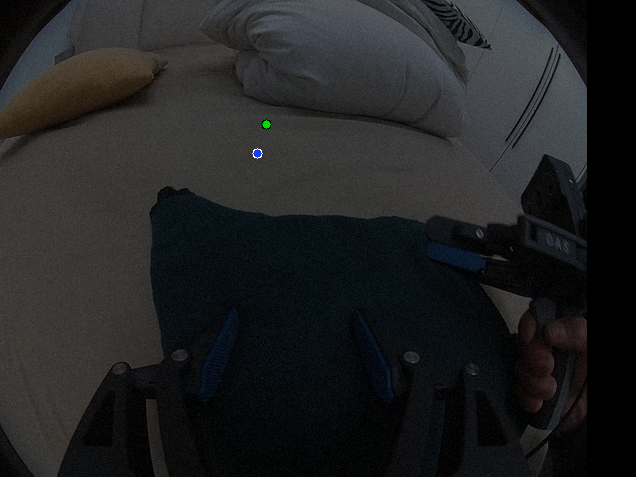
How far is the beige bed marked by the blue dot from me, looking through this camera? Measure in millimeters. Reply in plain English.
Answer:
I'd say 183 mm.
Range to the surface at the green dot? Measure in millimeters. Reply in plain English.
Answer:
About 220 mm.
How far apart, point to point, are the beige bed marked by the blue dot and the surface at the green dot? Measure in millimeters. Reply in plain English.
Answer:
It's about 66 mm.
